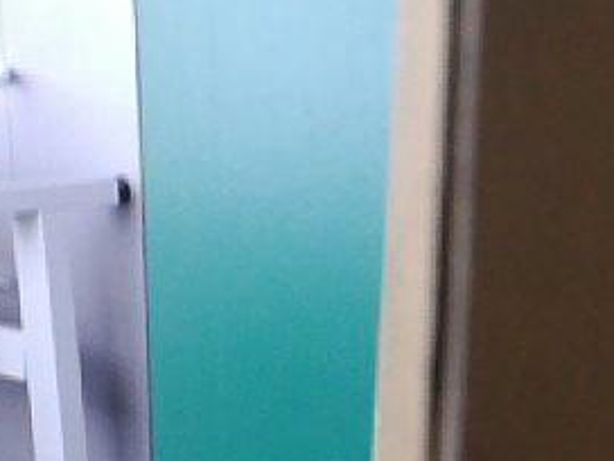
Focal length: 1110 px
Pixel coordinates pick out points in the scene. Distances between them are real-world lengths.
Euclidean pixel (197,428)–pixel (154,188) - 10.9 cm
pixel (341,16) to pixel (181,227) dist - 13.7 cm
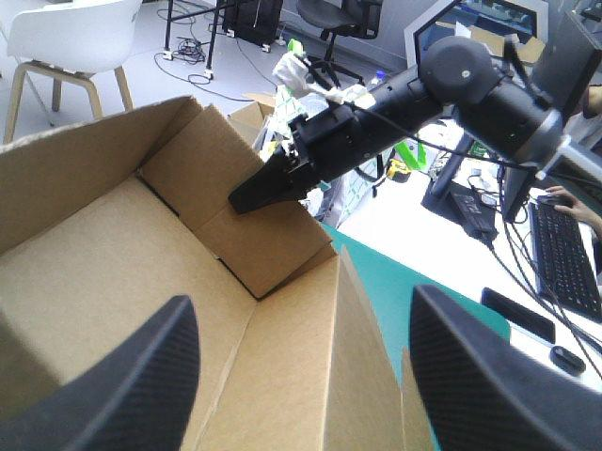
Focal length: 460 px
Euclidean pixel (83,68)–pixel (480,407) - 205.9 cm
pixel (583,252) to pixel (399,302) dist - 58.1 cm
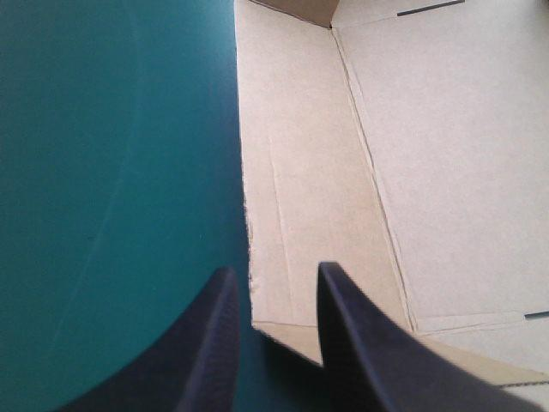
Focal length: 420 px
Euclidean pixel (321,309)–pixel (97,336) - 20.4 cm
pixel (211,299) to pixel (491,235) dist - 22.7 cm
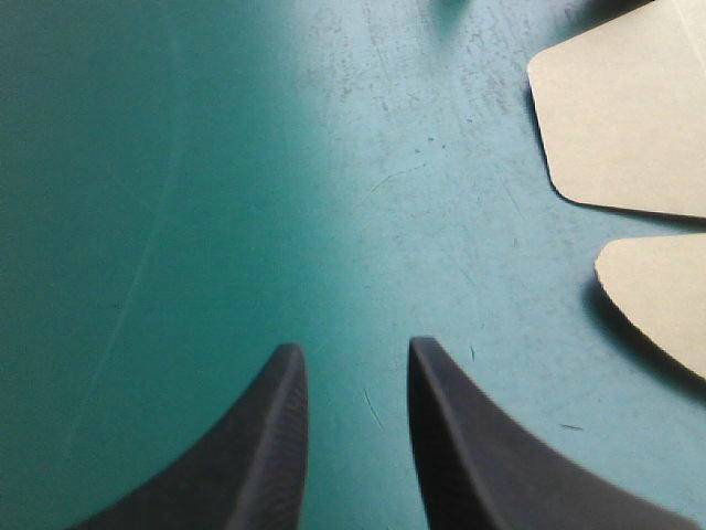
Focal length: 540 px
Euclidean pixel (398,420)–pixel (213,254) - 14.3 cm
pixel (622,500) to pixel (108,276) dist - 30.8 cm
